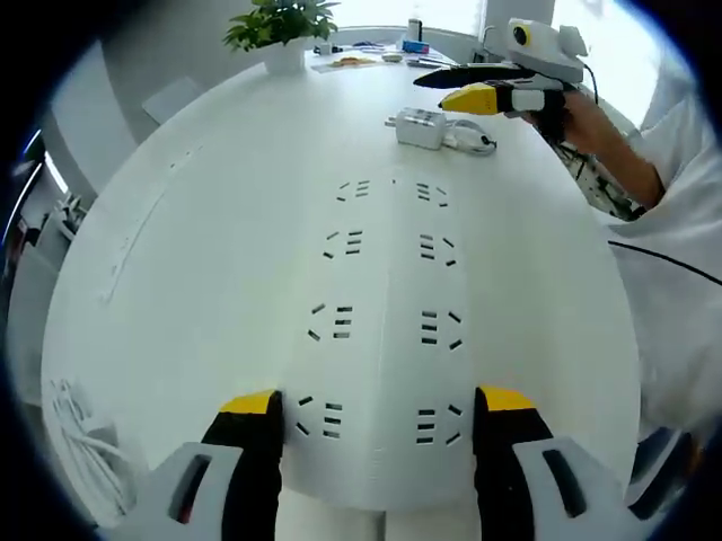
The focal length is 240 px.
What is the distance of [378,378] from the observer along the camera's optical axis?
0.289 ft

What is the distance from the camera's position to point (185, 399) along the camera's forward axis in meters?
0.11

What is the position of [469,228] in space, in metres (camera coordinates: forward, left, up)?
(0.167, -0.075, 0.040)

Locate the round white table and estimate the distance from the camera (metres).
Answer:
[203,225], 0.181 metres

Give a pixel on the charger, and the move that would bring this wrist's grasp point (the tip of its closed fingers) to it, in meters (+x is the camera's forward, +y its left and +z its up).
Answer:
(420, 126), offset (0.073, -0.052, 0.204)

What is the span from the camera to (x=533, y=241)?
0.16 metres

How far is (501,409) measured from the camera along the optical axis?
76mm

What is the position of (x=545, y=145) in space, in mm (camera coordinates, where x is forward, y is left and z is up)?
(248, -268, 208)

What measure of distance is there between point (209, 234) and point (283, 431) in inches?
6.91

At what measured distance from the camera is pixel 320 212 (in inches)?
6.98

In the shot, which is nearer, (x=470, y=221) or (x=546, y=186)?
(x=470, y=221)

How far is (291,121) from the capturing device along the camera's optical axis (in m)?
0.27

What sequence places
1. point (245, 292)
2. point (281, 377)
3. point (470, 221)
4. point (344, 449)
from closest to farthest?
point (344, 449) < point (281, 377) < point (245, 292) < point (470, 221)

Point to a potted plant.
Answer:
[282,23]

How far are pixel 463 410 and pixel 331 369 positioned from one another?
0.06 metres

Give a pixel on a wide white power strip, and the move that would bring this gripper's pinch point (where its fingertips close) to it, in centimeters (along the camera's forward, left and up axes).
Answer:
[385, 282], offset (-1.3, -0.9, 5.0)

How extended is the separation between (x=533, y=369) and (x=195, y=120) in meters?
0.79

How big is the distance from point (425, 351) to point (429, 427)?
0.03 m

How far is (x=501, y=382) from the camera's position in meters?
0.12

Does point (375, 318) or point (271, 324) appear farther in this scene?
point (271, 324)

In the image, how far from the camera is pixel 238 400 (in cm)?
8.3
